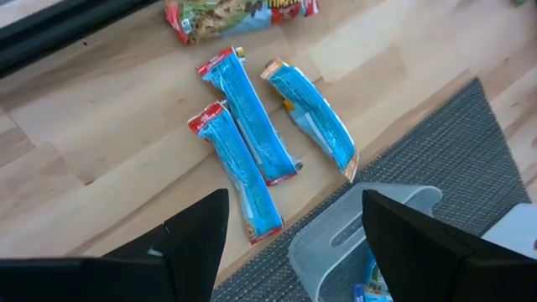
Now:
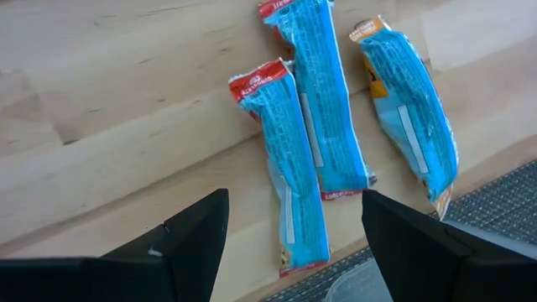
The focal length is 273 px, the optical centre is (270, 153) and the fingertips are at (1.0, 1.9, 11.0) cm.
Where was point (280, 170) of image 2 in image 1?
[232, 171]
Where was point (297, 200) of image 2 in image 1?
[248, 188]
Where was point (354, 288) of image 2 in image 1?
[306, 243]
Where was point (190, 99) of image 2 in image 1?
[164, 137]
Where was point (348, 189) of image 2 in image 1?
[284, 175]
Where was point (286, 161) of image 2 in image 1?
[235, 164]
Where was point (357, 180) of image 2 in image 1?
[287, 168]
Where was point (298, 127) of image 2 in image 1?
[238, 141]
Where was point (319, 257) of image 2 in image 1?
[274, 225]
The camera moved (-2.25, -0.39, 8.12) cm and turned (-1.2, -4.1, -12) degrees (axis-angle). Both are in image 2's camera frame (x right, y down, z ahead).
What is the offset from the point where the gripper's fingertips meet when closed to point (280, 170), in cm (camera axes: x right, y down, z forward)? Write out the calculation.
In image 1: (232, 171)
Lens distortion: small
Corrected for the turn = (232, 171) rotated by (1.2, 4.1, 12) degrees = (249, 159)
Disparity in x = 249 - 280 = -31 px
Pixels from centre = 249 - 270 = -21 px
Depth = (focal length * move right - pixels from centre * move ahead) / disparity = (273 * (-2.25) - (-21) * 8.12) / (-31) = (-614.25 - (-170.52)) / (-31) = -443.73 / (-31) = 14.3 cm
Right of the camera = (x - centre x) * depth / focal length = (280 - 270) * 14.3 / 273 = 0.5 cm
Down from the camera = (y - centre y) * depth / focal length = (170 - 153) * 14.3 / 273 = 0.9 cm
From the fingertips = (right, down, depth) - fingertips = (0.5, 0.9, 14.3) - (1.0, 1.9, 11.0) = (-0.5, -1.0, 3.3) cm
Between the fingers? no
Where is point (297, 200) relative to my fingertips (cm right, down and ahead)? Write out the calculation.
In image 1: (248, 188)
Lens distortion: small
Corrected for the turn = (248, 188) rotated by (1.2, 4.1, 12) degrees = (261, 179)
Disparity in x = 261 - 297 = -36 px
Pixels from centre = 261 - 270 = -9 px
Depth = (focal length * move right - pixels from centre * move ahead) / disparity = (273 * (-2.25) - (-9) * 8.12) / (-36) = (-614.25 - (-73.08)) / (-36) = -541.17 / (-36) = 15.0 cm
Right of the camera = (x - centre x) * depth / focal length = (297 - 270) * 15.0 / 273 = 1.5 cm
Down from the camera = (y - centre y) * depth / focal length = (200 - 153) * 15.0 / 273 = 2.6 cm
From the fingertips = (right, down, depth) - fingertips = (1.5, 2.6, 15.0) - (1.0, 1.9, 11.0) = (0.5, 0.7, 4.0) cm
Between the fingers? no
